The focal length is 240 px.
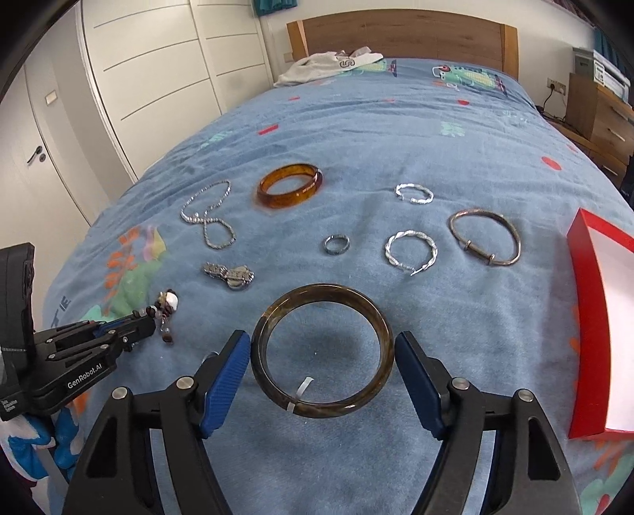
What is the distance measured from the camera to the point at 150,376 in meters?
0.149

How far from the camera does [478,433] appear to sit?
46 mm

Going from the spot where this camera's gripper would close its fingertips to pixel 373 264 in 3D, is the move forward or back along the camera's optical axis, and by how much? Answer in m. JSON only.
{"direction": "forward", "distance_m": 0.046}

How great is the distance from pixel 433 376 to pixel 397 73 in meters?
1.301

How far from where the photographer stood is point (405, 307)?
14.8 centimetres

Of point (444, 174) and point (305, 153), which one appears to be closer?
point (444, 174)

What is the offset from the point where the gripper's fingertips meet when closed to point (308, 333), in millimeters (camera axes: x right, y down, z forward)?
(-10, 4, 24)

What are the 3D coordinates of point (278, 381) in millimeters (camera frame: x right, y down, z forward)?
(-27, 68, 137)

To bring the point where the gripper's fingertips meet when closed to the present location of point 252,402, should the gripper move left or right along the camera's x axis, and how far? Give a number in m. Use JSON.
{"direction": "left", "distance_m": 0.044}

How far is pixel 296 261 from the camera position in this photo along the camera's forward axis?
0.194 metres

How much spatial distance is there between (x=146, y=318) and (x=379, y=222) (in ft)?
0.711

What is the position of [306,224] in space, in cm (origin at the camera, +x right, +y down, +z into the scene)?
(-1.5, -4.1, 21.9)

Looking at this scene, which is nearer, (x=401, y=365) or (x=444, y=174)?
(x=401, y=365)

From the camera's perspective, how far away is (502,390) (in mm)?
99

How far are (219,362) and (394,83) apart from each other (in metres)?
1.020

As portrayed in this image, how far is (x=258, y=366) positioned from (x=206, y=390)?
4.3 centimetres

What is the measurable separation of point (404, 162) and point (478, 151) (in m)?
0.141

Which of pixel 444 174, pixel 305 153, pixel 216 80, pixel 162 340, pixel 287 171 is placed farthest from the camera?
pixel 216 80

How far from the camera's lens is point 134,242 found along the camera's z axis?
0.275 m

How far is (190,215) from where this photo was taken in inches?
10.82

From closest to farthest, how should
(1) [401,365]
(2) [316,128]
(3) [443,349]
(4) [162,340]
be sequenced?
(1) [401,365]
(3) [443,349]
(4) [162,340]
(2) [316,128]

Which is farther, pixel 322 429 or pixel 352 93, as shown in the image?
pixel 352 93

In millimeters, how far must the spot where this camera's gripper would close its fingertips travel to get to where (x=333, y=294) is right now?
24

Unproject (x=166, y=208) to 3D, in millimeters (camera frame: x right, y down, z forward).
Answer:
(-236, -93, 306)

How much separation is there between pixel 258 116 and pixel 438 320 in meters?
0.678

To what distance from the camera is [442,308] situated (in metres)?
0.140

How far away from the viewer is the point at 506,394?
0.097 m
